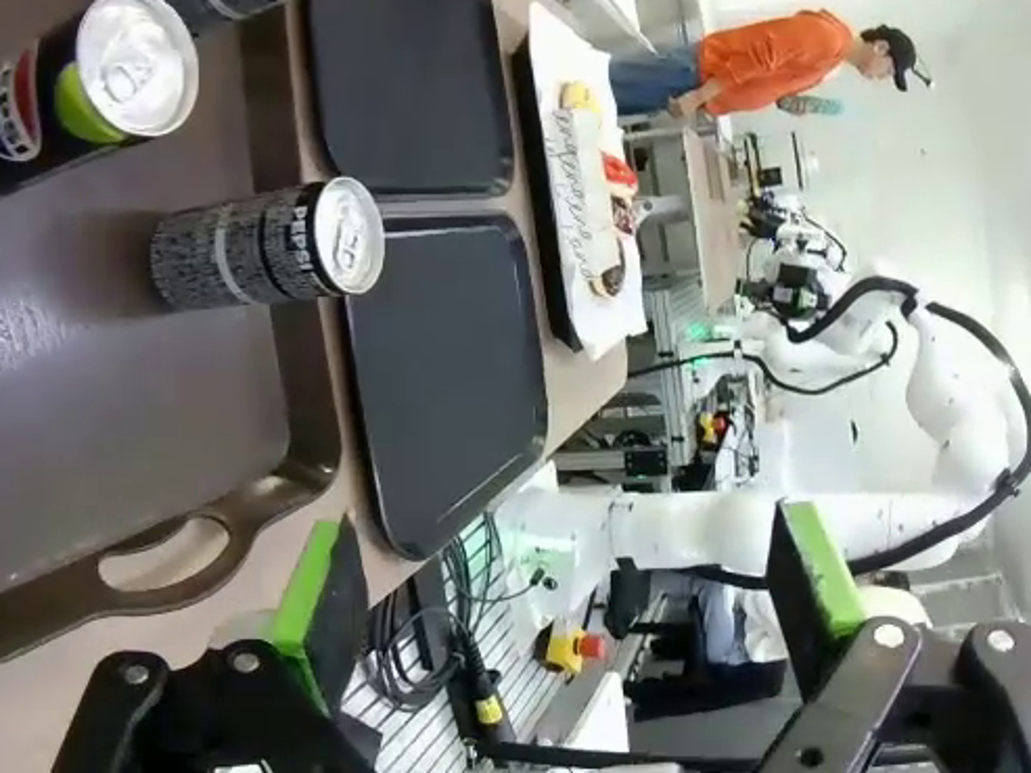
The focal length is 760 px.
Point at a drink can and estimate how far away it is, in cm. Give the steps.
Location: (308, 241)
Edge pixels: (259, 197), (274, 301)
Apparent size = √((274 − 259)² + (301 − 197)²) = 105 px
Physical size ≈ 4.6 cm
Depth = focal length × physical size ÷ apparent size = 760 × 4.6 ÷ 105 = 33.3 cm
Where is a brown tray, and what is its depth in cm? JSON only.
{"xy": [57, 418], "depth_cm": 29.1}
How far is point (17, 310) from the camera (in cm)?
27.9
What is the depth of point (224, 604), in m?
0.37
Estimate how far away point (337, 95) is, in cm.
53.2
